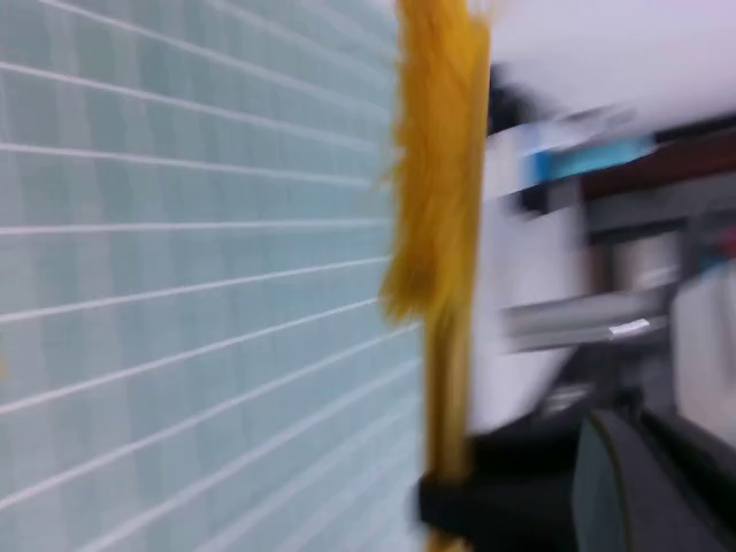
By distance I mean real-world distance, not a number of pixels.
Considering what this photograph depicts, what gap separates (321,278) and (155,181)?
0.21m

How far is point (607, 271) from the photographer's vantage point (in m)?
2.60

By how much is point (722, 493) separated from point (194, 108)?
1.463 ft

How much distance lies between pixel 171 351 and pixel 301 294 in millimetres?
168

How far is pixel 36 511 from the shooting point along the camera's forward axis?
316mm

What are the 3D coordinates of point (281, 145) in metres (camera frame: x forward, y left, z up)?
(0.576, 0.069, 0.116)

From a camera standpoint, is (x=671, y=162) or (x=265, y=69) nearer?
(x=265, y=69)

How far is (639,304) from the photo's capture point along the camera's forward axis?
1.09 metres

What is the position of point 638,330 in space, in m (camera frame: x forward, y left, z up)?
(1.086, -0.427, -0.070)

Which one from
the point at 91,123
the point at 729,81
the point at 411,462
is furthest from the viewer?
the point at 729,81

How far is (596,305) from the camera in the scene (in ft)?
3.64

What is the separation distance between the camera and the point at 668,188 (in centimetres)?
270.0

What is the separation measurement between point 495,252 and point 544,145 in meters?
0.20

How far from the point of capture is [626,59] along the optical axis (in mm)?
1343

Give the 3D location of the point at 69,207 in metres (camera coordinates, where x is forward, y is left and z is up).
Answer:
(0.363, 0.153, 0.041)

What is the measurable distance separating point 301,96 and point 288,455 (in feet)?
1.03

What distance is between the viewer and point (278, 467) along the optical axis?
19.73 inches

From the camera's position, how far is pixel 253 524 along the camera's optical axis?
1.521 ft

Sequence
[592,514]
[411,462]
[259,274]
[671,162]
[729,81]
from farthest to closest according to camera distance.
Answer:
1. [671,162]
2. [729,81]
3. [411,462]
4. [259,274]
5. [592,514]

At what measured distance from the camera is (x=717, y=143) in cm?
254.2

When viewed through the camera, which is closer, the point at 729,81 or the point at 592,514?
the point at 592,514

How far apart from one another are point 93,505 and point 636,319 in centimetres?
92.6
